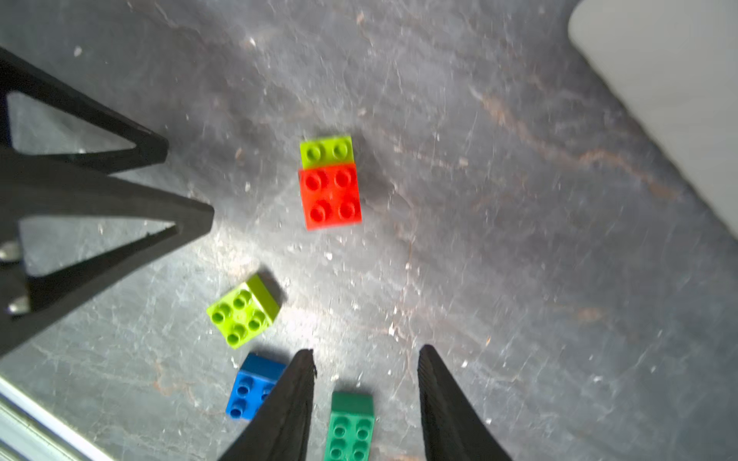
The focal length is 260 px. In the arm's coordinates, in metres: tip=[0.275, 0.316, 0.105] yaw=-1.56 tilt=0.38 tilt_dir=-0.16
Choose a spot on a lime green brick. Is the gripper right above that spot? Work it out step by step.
Lime green brick: at (244, 312)
Going straight down, the gripper lands at: (356, 286)
Error right in the picture ≈ -0.073 m
Error up in the picture ≈ -0.010 m
Picture right, in the arm's axes = (cos(yaw), sin(yaw)) = (cos(-1.56), sin(-1.56)) = (0.011, -1.000)
Picture up, in the arm's axes = (-sin(yaw), cos(yaw)) = (1.000, 0.011)
Move = error right × picture right + error up × picture up = -0.073 × (0.011, -1.000) + (-0.010) × (1.000, 0.011) = (-0.011, 0.073) m
Target = tip + move = (0.275, 0.316) + (-0.011, 0.073) = (0.264, 0.389) m
Length of the move = √((-0.011)² + 0.073²) = 0.074 m
Lined up (within 0.02 m)? 0.074 ≥ 0.02, so no
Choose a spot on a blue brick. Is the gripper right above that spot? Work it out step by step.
Blue brick: at (260, 372)
Going straight down, the gripper lands at: (356, 286)
Error right in the picture ≈ -0.067 m
Error up in the picture ≈ -0.052 m
Picture right, in the arm's axes = (cos(yaw), sin(yaw)) = (cos(-1.56), sin(-1.56)) = (0.011, -1.000)
Picture up, in the arm's axes = (-sin(yaw), cos(yaw)) = (1.000, 0.011)
Move = error right × picture right + error up × picture up = -0.067 × (0.011, -1.000) + (-0.052) × (1.000, 0.011) = (-0.053, 0.066) m
Target = tip + move = (0.275, 0.316) + (-0.053, 0.066) = (0.222, 0.382) m
Length of the move = √((-0.053)² + 0.066²) = 0.085 m
Lined up (within 0.02 m)? 0.085 ≥ 0.02, so no
